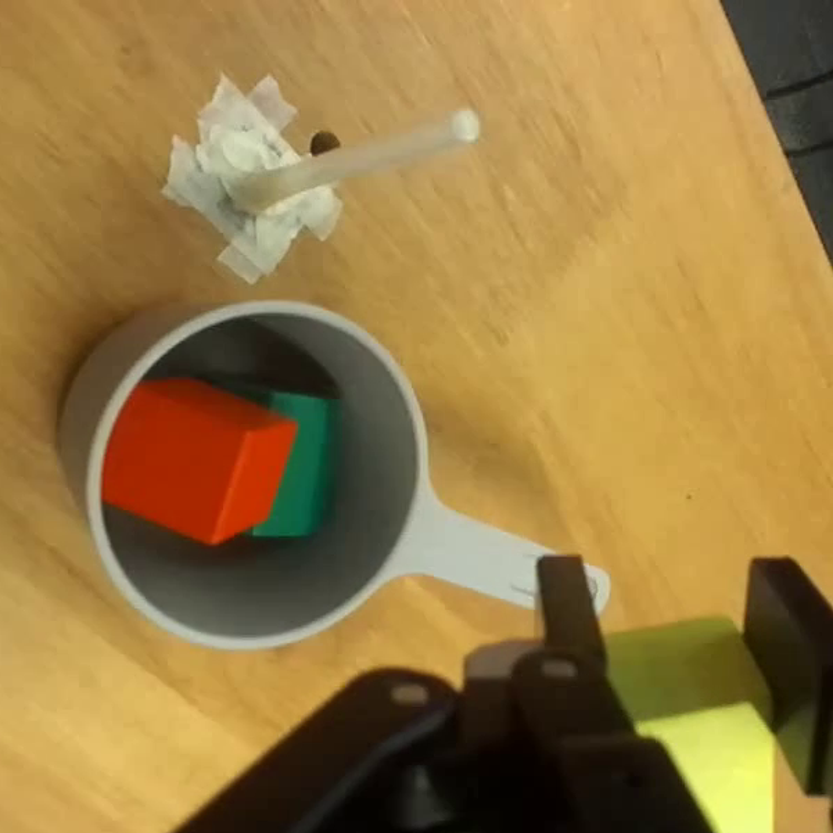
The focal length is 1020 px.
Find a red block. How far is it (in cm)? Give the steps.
Position in the image: (197, 441)
Edge pixels: (169, 529), (220, 391)
Size in the image = sqrt((220 - 169)^2 + (529 - 391)^2) = 147 px
True size ≈ 3.5 cm
Distance = focal length * true size / size in the image = 1020 * 3.5 / 147 = 24.3 cm
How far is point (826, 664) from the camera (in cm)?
13.3
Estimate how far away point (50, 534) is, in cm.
27.7
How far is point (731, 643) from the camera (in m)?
0.163
